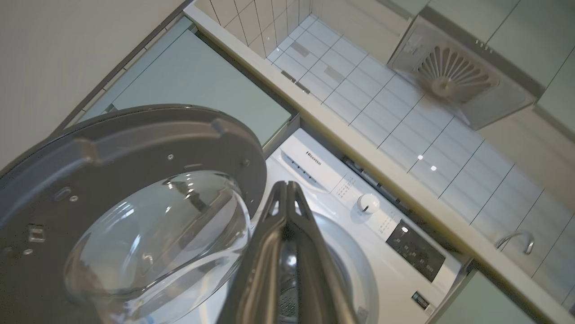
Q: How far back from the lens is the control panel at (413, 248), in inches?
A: 21.0 inches
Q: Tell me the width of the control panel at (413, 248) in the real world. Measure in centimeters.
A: 7.0 centimeters
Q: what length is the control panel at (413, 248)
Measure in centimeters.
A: 13.7 centimeters
